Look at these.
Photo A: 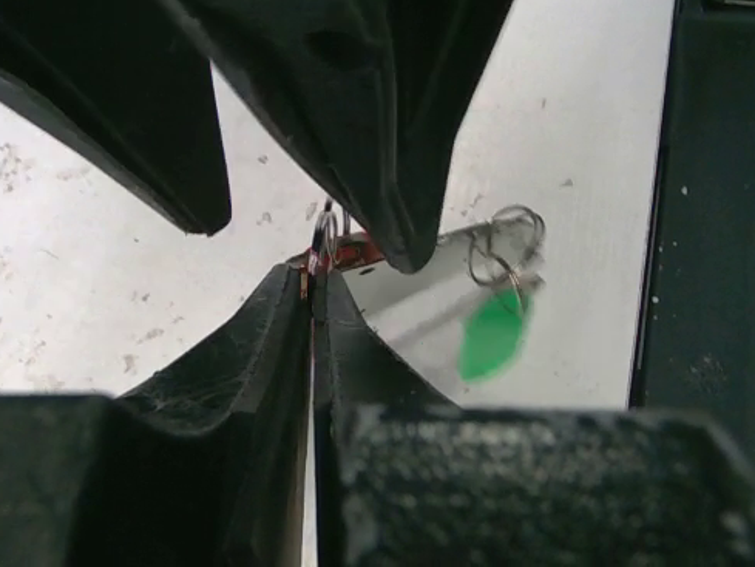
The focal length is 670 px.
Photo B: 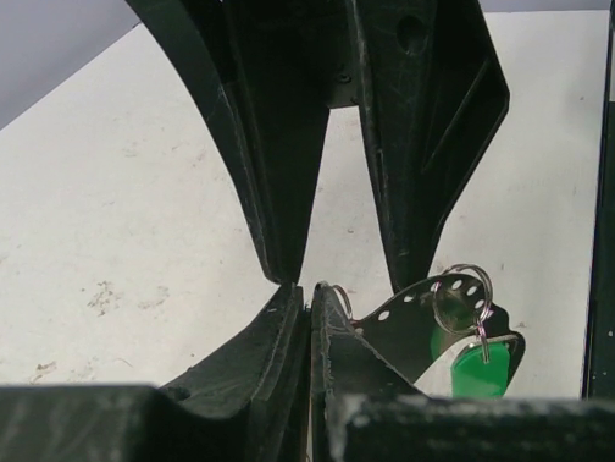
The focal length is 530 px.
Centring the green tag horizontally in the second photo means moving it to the left.
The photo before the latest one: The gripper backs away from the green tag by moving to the left.
